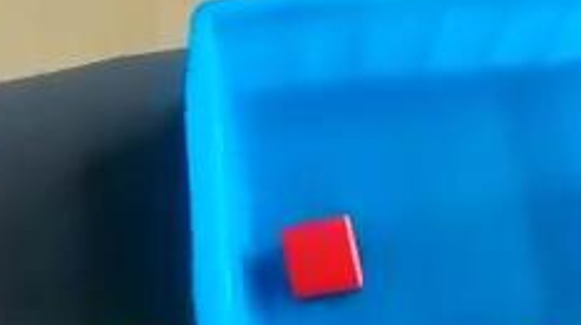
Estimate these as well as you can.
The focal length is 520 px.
Comparing the red cube at 319,249 with the blue plastic box at 512,132, the longer one in reality is the blue plastic box.
The blue plastic box at 512,132, as compared with the red cube at 319,249, is found further to the right in the image.
Sliding the blue plastic box at 512,132 over to the red cube at 319,249 would move it in the image in this vertical direction: down.
